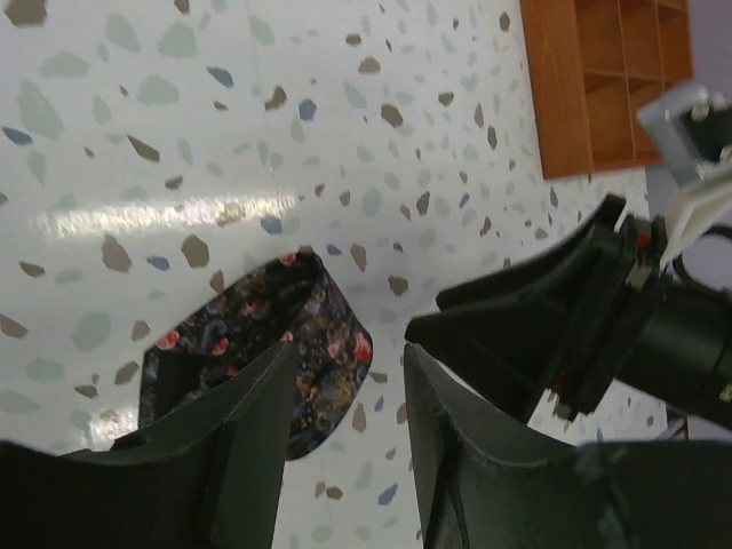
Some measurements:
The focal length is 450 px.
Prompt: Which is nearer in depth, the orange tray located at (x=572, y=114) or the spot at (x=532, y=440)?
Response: The spot at (x=532, y=440) is nearer the lens.

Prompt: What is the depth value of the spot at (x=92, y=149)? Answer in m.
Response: Approximately 0.225 m.

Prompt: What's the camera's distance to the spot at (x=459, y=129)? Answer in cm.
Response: Close to 37.5 cm.

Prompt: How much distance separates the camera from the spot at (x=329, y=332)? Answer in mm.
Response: Depth: 236 mm.

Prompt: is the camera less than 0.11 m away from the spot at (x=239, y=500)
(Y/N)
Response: Y

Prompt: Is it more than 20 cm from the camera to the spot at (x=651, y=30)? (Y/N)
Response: Y

